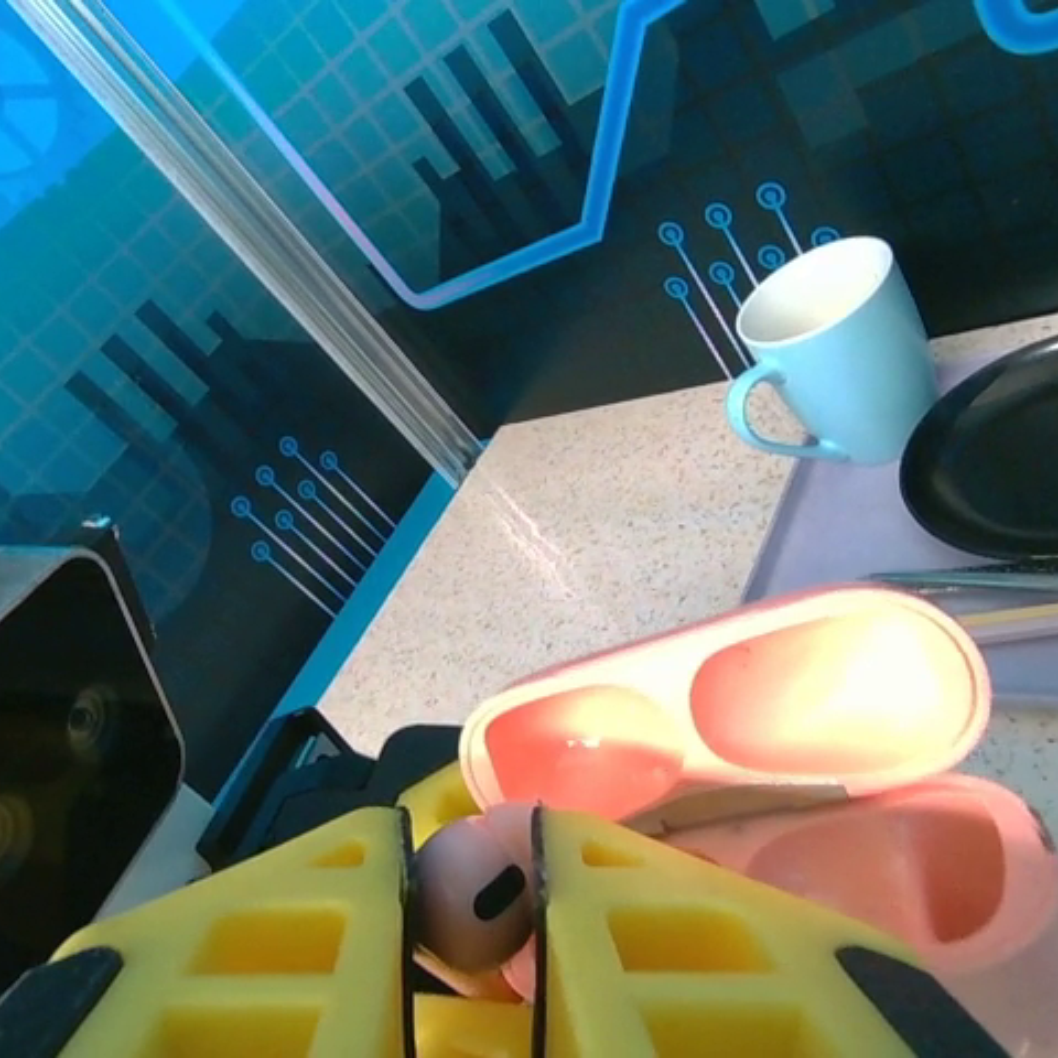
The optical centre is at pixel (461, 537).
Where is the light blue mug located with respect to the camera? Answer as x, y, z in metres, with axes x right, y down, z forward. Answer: (0.182, -0.102, 0.419)
